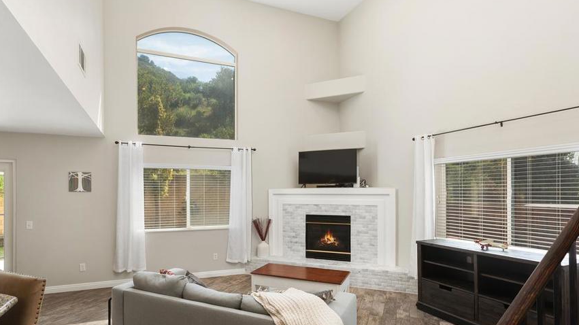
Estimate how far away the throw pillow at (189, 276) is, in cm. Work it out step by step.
Opposite edges: (168, 269), (206, 286)
Actual span ≈ 41.2 cm
Span in the image = sqrt((206 - 168)^2 + (286 - 269)^2) = 42 px
Focal length ≈ 320 px
Distance from the camera = focal length * actual span / span in the image = 320 * 41.2 / 42 = 313.9 cm
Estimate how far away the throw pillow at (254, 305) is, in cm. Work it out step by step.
Opposite edges: (240, 307), (268, 313)
Actual span ≈ 21.6 cm
Span in the image = sqrt((268 - 240)^2 + (313 - 307)^2) = 29 px
Distance from the camera = focal length * actual span / span in the image = 320 * 21.6 / 29 = 238.3 cm
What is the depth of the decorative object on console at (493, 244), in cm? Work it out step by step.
Opposite edges: (475, 243), (507, 244)
Actual span ≈ 36.3 cm
Span in the image = sqrt((507 - 475)^2 + (244 - 243)^2) = 32 px
Distance from the camera = focal length * actual span / span in the image = 320 * 36.3 / 32 = 363.0 cm
